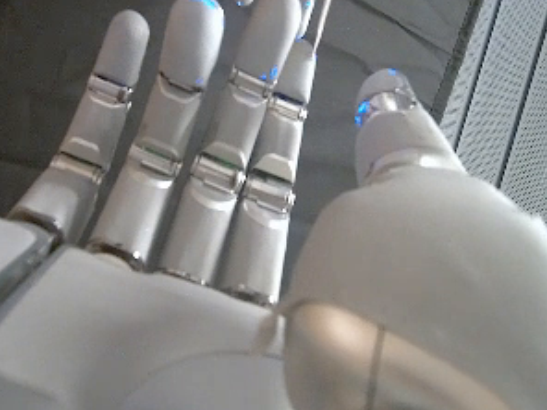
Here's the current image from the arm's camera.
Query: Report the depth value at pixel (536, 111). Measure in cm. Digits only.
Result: 141.8
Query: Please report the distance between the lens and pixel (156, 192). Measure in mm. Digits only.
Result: 107
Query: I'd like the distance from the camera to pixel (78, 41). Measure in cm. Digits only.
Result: 49.8
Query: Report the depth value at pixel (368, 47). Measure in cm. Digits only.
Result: 72.0
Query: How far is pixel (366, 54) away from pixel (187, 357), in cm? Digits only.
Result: 72.9
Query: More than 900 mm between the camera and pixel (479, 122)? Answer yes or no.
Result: Yes.
